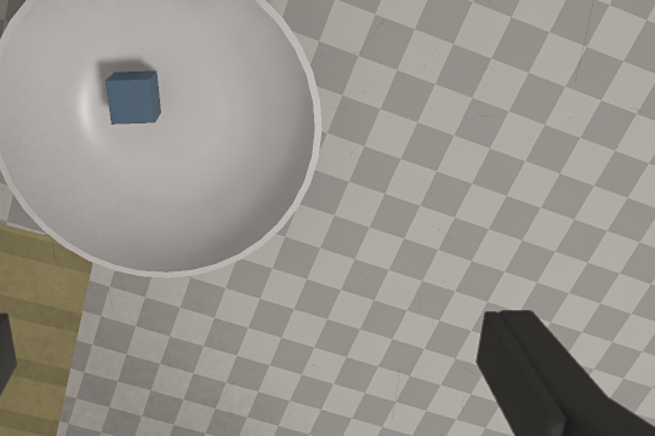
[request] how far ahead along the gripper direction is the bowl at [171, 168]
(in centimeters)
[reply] 20.7 centimeters
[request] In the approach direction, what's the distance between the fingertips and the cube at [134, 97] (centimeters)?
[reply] 18.7 centimeters
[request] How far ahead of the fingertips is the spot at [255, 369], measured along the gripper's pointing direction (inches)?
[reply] 8.2 inches
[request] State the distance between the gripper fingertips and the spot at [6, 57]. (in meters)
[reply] 0.203 meters
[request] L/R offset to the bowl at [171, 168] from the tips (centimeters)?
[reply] 3.9 centimeters left
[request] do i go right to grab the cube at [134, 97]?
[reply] no
